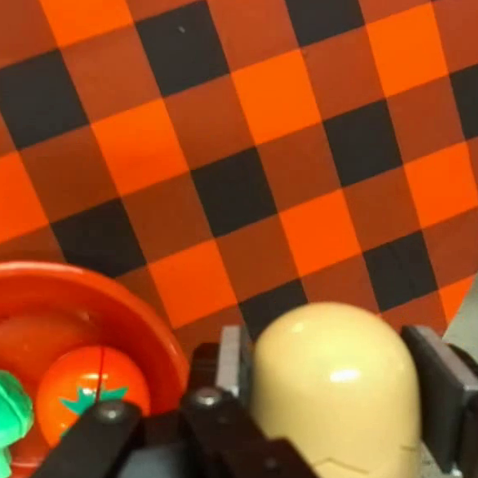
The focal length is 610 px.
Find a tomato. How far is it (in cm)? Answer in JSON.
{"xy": [96, 374], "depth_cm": 30.5}
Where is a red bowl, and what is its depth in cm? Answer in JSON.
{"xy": [3, 316], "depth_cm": 32.6}
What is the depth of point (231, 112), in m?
0.332
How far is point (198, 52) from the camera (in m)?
0.322
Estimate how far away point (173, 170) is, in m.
0.332
